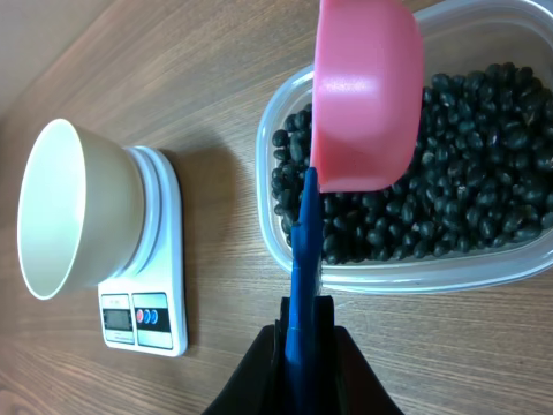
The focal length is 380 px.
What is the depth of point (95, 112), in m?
0.54
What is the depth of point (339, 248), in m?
0.19
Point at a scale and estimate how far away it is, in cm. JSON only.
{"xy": [142, 293], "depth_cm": 38.0}
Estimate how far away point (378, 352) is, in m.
0.24
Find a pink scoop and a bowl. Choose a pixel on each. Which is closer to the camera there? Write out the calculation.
Pink scoop: at (368, 84), depth ≈ 12.0 cm
Bowl: at (88, 212), depth ≈ 29.4 cm
Comparison: 12.0 < 29.4
Answer: pink scoop
